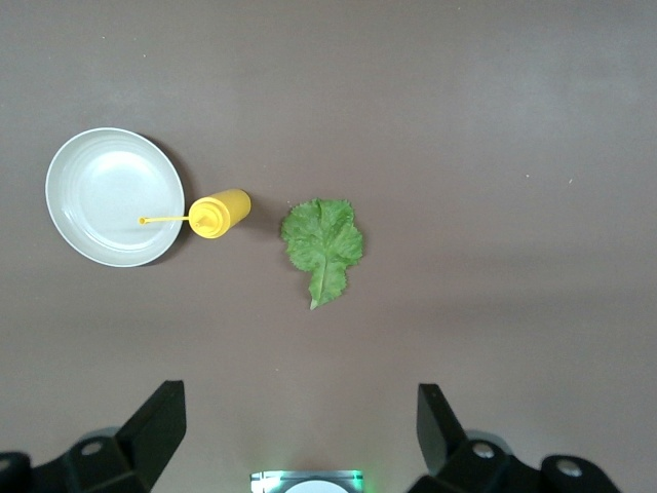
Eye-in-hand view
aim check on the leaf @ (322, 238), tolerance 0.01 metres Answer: Nope
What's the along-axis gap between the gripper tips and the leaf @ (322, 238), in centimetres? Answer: About 42.4 centimetres along the axis.
